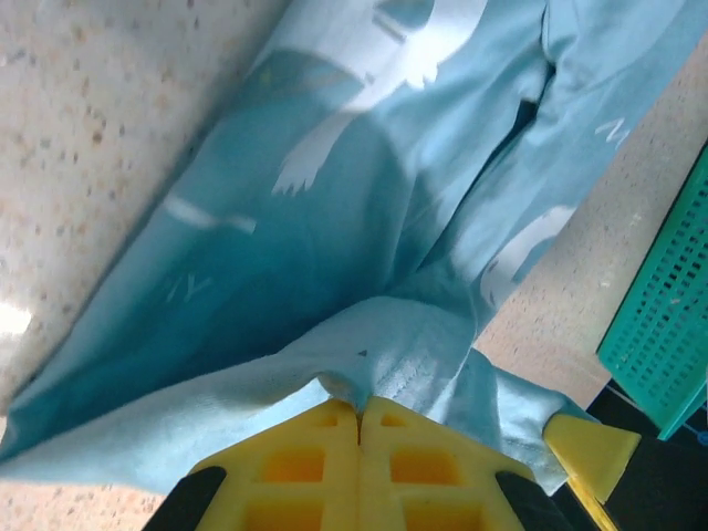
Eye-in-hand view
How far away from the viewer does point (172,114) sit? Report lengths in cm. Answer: 13 centimetres
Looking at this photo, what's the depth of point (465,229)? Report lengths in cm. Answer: 22 centimetres
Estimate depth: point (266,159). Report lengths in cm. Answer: 14 centimetres
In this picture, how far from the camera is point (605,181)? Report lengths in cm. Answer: 32 centimetres
